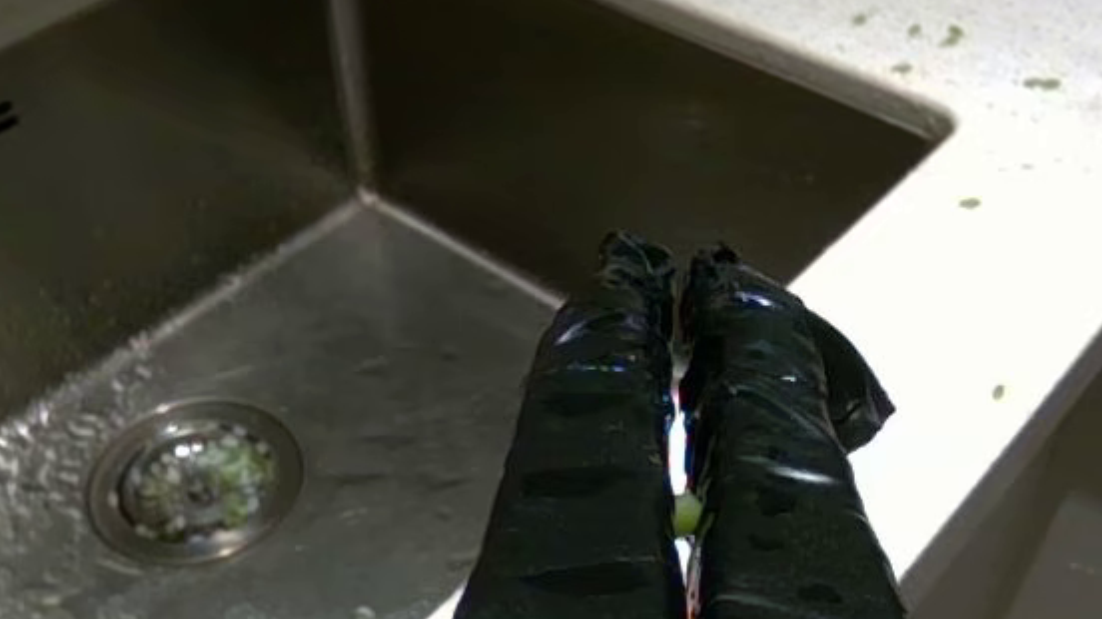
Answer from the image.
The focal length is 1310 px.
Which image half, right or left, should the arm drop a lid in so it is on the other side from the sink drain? Right
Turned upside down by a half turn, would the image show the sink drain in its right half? Yes
